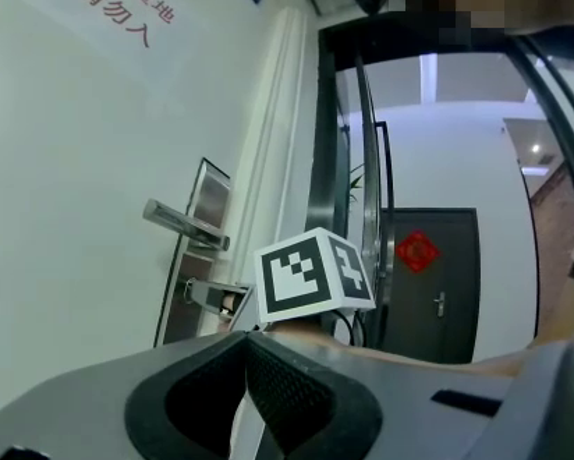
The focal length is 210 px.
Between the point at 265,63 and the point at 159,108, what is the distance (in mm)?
399

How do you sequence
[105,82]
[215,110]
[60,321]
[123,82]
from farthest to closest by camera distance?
[215,110] → [123,82] → [105,82] → [60,321]

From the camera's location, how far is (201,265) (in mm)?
293

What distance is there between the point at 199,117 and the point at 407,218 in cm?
334.1

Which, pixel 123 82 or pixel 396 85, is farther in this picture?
pixel 396 85

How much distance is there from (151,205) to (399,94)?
14.949 ft

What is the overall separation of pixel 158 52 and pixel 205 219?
10.61 inches

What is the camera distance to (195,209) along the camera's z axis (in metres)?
0.288

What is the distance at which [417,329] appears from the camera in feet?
8.406

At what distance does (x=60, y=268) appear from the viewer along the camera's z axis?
0.427ft

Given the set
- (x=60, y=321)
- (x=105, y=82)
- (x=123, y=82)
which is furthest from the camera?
(x=123, y=82)

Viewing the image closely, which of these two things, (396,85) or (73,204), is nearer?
(73,204)

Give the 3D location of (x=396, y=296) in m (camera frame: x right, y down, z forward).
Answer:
(1.521, 0.886, 2.777)

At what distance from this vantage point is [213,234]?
0.862 feet

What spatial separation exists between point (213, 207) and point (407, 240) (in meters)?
3.211

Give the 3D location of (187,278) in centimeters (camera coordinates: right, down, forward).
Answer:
(-13.8, 6.9, 26.9)

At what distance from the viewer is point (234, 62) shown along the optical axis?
0.372 meters

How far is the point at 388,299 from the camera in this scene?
45.14 inches

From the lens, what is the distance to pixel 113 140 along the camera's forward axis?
17.8 cm

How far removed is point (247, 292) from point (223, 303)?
36mm

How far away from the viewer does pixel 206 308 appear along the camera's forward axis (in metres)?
0.220

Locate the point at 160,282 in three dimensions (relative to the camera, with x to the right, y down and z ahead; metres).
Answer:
(-0.164, 0.071, 0.240)
